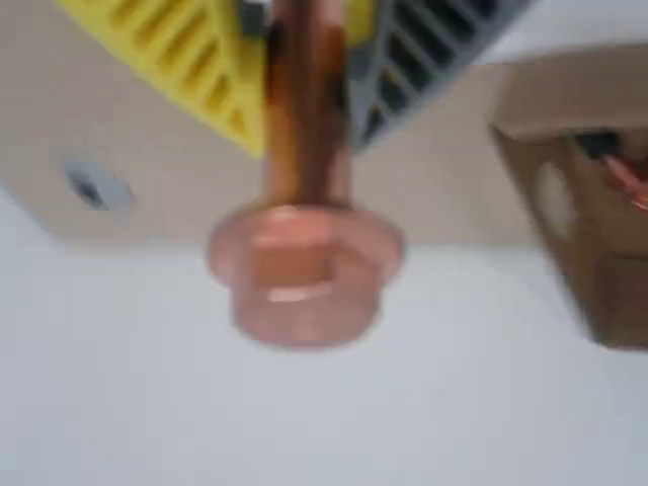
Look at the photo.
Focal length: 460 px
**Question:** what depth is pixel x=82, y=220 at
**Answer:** 408 millimeters

